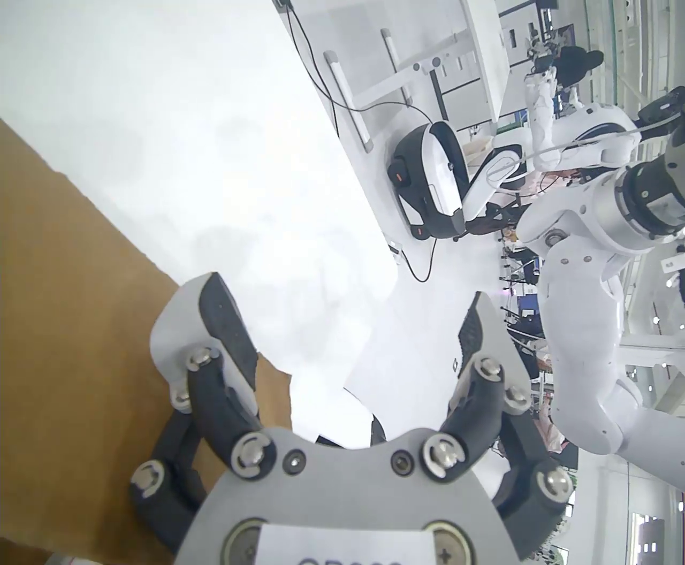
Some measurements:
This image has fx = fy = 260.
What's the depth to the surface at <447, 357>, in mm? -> 2326
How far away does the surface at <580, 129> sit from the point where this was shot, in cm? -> 112.2
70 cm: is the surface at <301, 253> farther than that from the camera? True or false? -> false
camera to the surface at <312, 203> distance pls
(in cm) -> 31.8
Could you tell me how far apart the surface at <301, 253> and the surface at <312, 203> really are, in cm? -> 6.6
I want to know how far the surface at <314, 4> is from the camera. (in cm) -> 112.5
